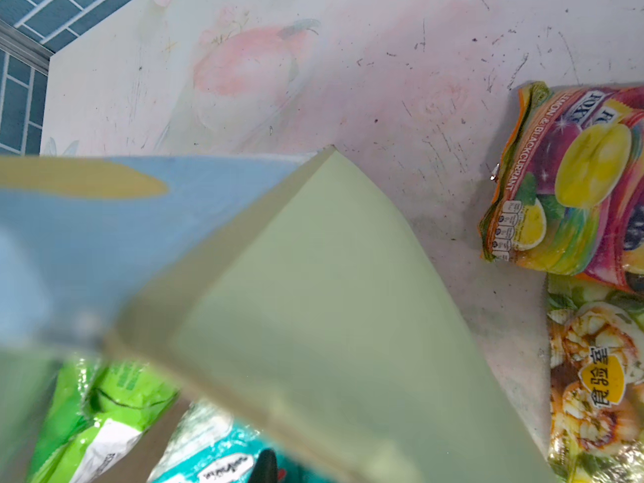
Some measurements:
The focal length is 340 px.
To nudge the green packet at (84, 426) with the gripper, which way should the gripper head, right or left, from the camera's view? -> left
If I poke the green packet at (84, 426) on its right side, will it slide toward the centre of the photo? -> no
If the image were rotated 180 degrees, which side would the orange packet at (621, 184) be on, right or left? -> left
